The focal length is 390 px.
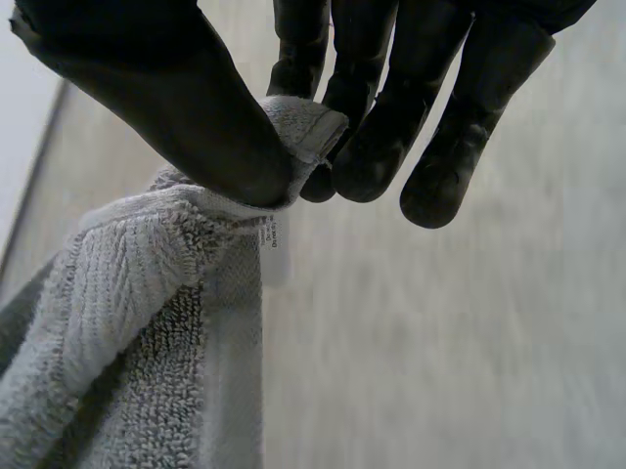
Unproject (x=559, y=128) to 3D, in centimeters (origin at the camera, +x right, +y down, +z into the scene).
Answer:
(32.0, -13.2, 48.9)

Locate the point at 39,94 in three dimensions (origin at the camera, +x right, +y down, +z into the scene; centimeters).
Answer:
(-56.8, -28.9, 80.3)

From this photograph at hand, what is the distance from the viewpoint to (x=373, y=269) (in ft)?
1.718

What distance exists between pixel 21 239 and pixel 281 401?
24.93 inches

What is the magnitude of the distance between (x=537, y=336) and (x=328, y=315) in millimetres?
254

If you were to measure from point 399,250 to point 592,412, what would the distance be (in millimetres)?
272

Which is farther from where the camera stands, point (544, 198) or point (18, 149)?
point (18, 149)

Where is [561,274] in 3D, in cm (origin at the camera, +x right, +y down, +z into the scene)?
(29.7, 5.0, 45.0)

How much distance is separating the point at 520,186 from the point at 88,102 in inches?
32.55

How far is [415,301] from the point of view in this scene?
496 millimetres

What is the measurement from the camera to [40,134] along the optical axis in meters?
0.807

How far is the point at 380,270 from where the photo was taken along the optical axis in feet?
1.707

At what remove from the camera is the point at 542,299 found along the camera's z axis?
17.74 inches

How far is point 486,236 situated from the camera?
1.597 feet

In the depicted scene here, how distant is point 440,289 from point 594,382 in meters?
0.185

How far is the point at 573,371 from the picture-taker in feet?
1.393

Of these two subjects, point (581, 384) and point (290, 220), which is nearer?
point (581, 384)

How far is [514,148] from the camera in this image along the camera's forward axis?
0.501 meters

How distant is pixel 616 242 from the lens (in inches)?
17.33

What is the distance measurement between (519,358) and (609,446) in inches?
4.44
